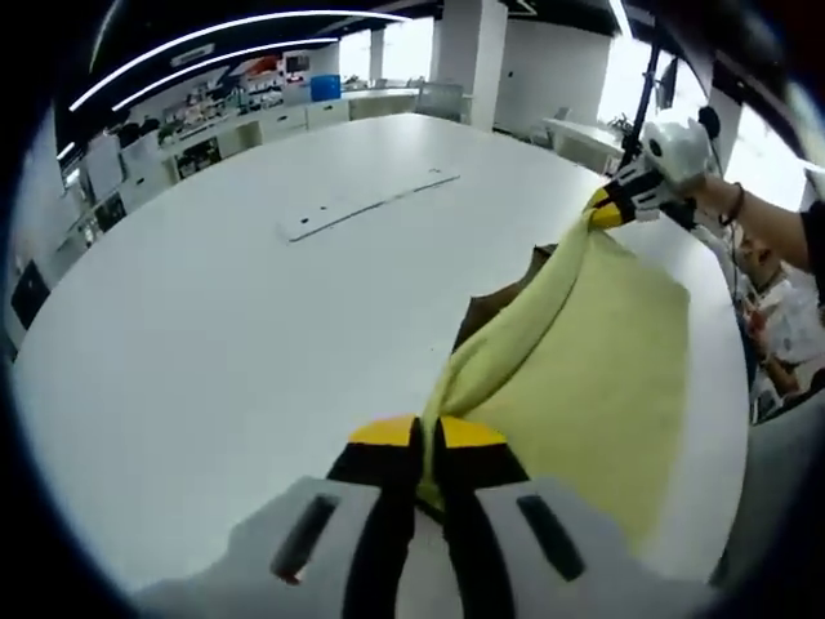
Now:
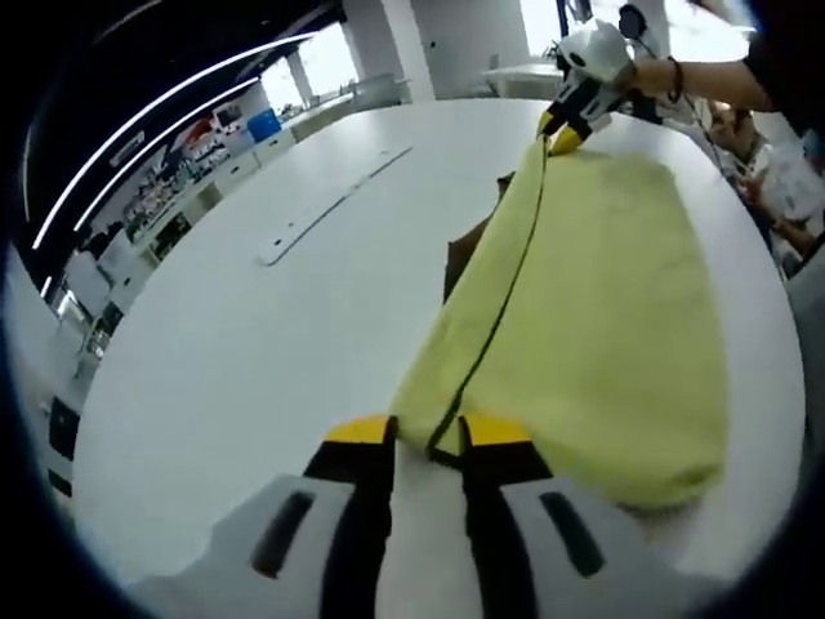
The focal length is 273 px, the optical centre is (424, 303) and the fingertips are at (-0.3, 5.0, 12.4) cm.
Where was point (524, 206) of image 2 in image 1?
[557, 286]
